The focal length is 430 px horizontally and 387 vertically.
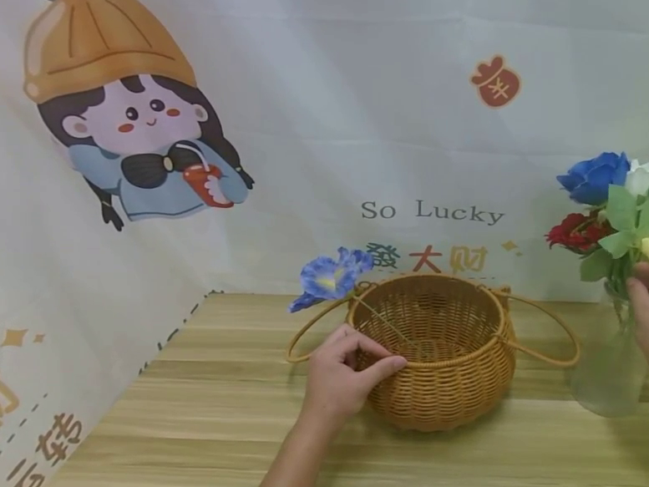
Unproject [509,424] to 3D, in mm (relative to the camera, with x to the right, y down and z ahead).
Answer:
(231, 257, 511)

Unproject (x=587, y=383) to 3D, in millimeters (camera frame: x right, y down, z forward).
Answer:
(342, 206, 510)

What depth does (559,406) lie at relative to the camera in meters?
0.52

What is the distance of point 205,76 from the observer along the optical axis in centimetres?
59.9

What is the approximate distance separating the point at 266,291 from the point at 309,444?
1.507 ft

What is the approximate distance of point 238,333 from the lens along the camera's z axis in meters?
0.77

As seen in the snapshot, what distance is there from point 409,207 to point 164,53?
382 millimetres

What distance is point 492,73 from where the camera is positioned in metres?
0.47

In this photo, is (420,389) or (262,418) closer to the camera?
(420,389)

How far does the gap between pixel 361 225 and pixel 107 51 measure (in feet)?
1.29

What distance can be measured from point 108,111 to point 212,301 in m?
0.39

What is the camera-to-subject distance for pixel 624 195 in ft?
1.23

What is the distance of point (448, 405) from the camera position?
1.521 feet

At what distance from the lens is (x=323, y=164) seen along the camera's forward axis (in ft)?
2.04

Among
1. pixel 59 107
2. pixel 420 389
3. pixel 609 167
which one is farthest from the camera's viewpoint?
pixel 59 107

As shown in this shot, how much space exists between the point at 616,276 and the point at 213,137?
1.881 ft

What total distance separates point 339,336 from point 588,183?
323 mm

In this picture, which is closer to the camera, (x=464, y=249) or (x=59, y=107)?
(x=59, y=107)

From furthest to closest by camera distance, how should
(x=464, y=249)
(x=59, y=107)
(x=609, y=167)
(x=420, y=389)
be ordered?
(x=464, y=249) > (x=59, y=107) > (x=420, y=389) > (x=609, y=167)

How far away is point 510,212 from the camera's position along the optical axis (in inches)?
23.07

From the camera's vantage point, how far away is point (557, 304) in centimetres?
57.3

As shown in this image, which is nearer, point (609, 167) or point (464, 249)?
point (609, 167)

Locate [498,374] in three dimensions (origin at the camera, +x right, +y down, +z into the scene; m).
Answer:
(0.200, 0.171, 0.472)
